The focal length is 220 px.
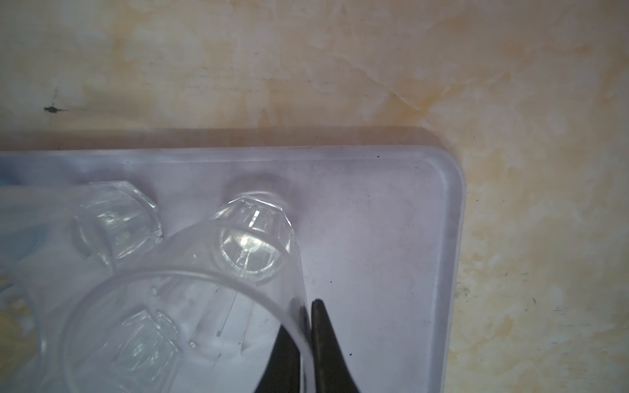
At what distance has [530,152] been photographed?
6.78 inches

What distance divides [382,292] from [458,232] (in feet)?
0.24

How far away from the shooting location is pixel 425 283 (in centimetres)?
18.2

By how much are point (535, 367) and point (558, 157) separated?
0.19m

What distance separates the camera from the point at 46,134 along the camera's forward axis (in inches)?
5.82

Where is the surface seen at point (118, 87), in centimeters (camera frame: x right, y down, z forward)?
(-12.4, -6.1, 14.6)

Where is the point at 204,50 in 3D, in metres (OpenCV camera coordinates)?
(-0.066, -0.084, 0.145)

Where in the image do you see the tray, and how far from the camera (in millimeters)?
(452,238), 171 millimeters

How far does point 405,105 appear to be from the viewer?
16.0 centimetres

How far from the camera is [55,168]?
0.15m

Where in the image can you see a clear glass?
(251, 245)

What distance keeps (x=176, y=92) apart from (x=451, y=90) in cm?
19.4

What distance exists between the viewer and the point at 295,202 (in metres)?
0.16

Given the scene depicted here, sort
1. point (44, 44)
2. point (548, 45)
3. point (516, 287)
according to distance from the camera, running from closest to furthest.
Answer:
point (44, 44) < point (548, 45) < point (516, 287)

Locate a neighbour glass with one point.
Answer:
[115, 218]

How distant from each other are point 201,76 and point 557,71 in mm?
257

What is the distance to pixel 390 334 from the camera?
0.621 ft

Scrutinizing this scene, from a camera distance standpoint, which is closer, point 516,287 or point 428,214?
point 428,214

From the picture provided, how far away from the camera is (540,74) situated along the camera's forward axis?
0.533ft

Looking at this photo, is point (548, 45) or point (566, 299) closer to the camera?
point (548, 45)
